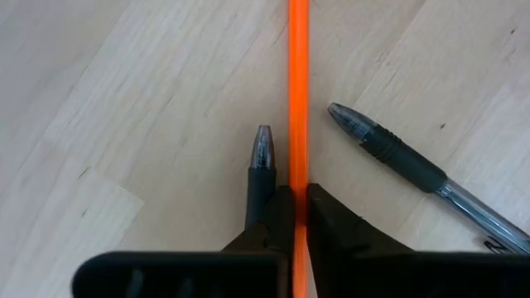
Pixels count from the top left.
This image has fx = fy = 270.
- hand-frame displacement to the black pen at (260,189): left 1.2 centimetres, then up 1.1 centimetres, then back 1.3 centimetres
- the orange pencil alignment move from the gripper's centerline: right 0.2 centimetres, then up 4.9 centimetres
